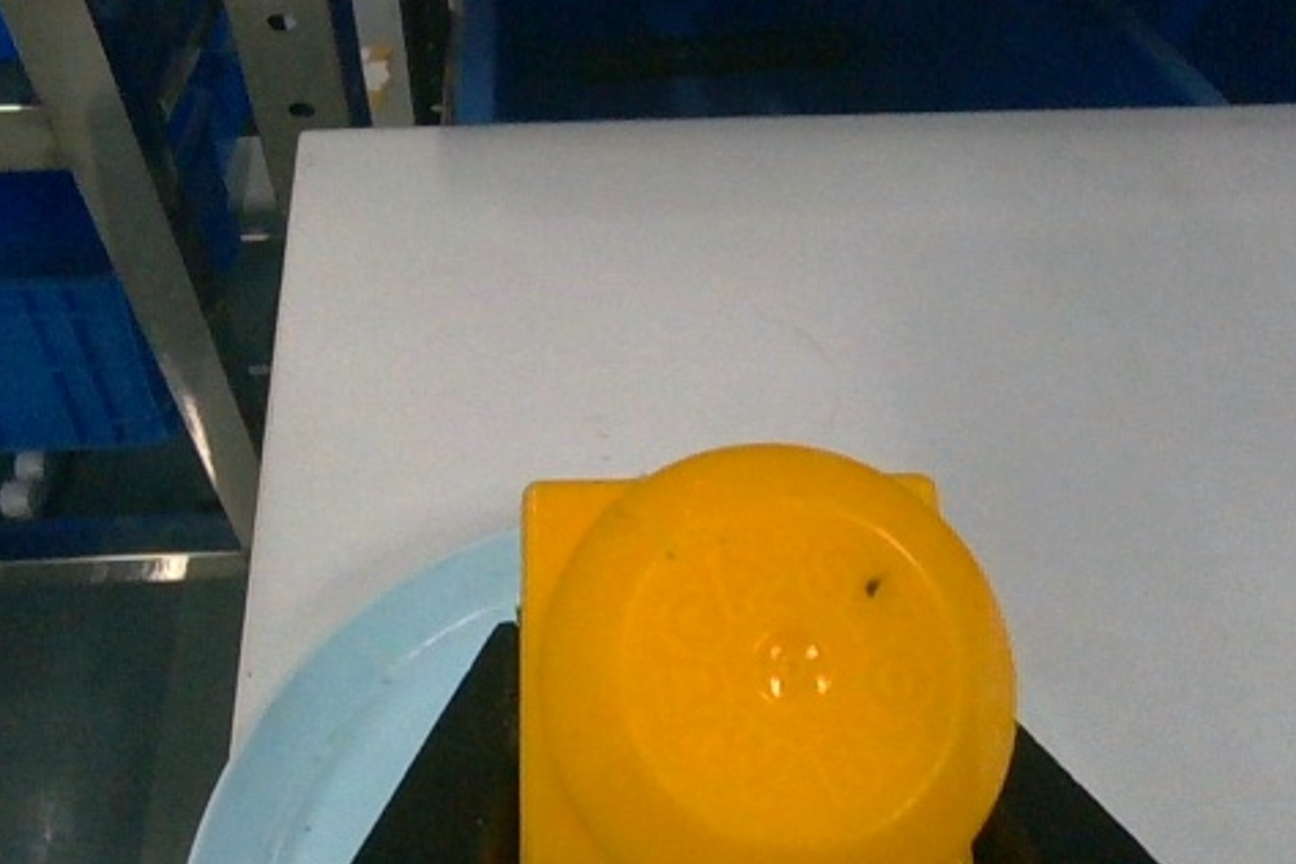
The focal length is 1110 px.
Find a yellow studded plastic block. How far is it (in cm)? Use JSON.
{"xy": [772, 723], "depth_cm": 6.2}
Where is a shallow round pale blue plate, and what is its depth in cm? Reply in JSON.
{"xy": [321, 764], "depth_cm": 24.8}
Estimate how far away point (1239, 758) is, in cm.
26.3
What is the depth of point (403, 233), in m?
0.359
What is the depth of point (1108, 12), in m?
0.574
